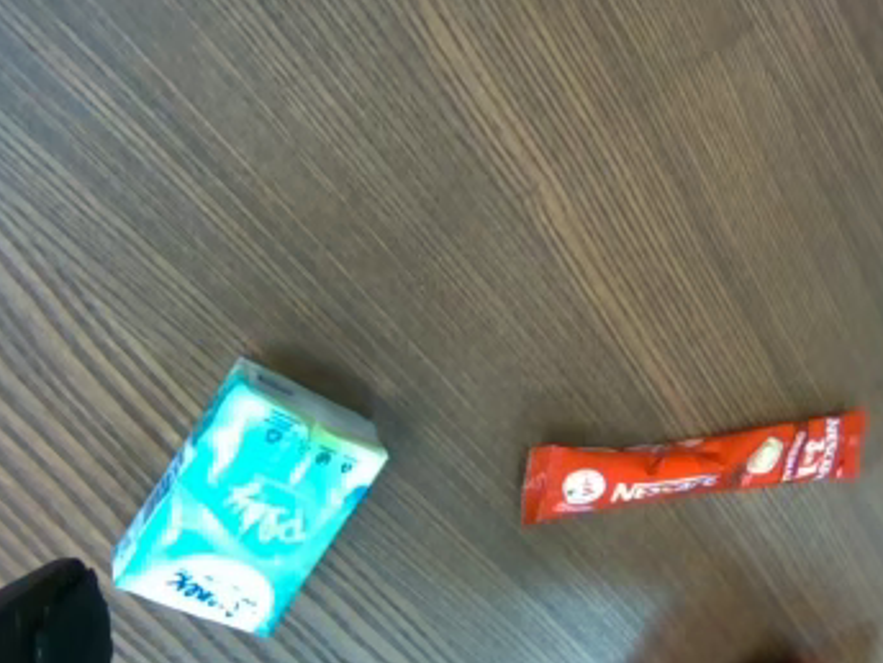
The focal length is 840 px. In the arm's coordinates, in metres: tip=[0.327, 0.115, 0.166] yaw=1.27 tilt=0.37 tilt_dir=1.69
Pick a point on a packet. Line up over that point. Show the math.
Packet: at (581, 479)
Spot straight below the gripper: (324, 252)
Gap right in the picture ≈ 0.083 m
Gap up in the picture ≈ -0.086 m
Picture right, in the arm's axes = (cos(yaw), sin(yaw)) = (cos(1.27), sin(1.27)) = (0.296, 0.955)
Picture up, in the arm's axes = (-sin(yaw), cos(yaw)) = (-0.955, 0.296)
Move = gap right × picture right + gap up × picture up = 0.083 × (0.296, 0.955) + (-0.086) × (-0.955, 0.296) = (0.107, 0.054) m
Goal = tip + move = (0.327, 0.115) + (0.107, 0.054) = (0.434, 0.169) m
Distance to move = √(0.107² + 0.054²) = 0.120 m
Lined up already (within 0.02 m)? 0.120 ≥ 0.02, so no
